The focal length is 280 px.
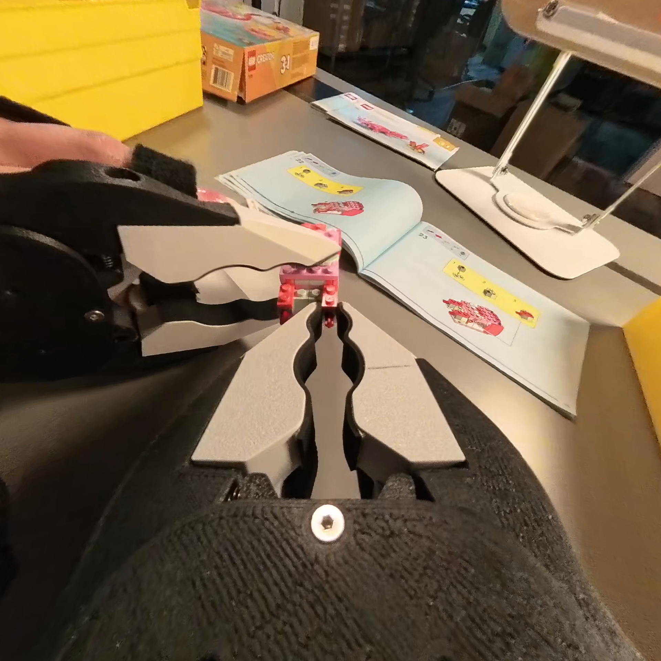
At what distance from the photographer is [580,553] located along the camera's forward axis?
15.3 cm

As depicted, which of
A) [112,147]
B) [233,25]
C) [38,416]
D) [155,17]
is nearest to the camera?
[112,147]

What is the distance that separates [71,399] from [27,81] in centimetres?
24.4

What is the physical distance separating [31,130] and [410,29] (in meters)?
4.899

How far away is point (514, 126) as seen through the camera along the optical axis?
6.976ft

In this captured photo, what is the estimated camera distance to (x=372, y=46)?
3343mm

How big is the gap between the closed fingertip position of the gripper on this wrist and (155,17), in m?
0.354

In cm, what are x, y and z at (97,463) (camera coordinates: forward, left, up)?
(13.5, 11.4, -6.5)

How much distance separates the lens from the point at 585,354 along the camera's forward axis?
9.59 inches

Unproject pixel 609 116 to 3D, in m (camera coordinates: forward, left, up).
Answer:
(2.820, -2.834, 2.176)

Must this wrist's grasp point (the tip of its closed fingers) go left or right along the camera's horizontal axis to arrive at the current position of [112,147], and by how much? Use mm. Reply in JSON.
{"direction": "left", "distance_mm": 83}

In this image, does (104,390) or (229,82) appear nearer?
(104,390)

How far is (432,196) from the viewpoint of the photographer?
14.15 inches

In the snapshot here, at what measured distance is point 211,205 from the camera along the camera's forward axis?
0.345 feet

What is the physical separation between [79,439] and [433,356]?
0.722 ft

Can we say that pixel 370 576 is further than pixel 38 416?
No

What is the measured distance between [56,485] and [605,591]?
27.8 cm

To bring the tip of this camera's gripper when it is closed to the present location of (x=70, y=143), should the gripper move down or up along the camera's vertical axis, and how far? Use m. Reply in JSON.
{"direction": "up", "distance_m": 0.055}

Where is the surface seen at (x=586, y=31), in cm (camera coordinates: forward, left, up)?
(25.4, -23.4, 27.3)

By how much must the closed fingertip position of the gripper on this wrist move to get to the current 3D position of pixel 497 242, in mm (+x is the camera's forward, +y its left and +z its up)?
(172, -196, 89)

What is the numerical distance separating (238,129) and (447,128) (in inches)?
119.24

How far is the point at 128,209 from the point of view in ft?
0.293

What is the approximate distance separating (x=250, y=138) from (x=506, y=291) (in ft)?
1.163

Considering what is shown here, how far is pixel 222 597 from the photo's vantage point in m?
0.042

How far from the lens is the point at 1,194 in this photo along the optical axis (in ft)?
0.242

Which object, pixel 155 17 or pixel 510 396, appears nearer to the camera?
pixel 510 396

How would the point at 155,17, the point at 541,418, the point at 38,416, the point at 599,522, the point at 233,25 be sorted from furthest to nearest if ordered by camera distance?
the point at 233,25 > the point at 155,17 > the point at 541,418 > the point at 599,522 > the point at 38,416
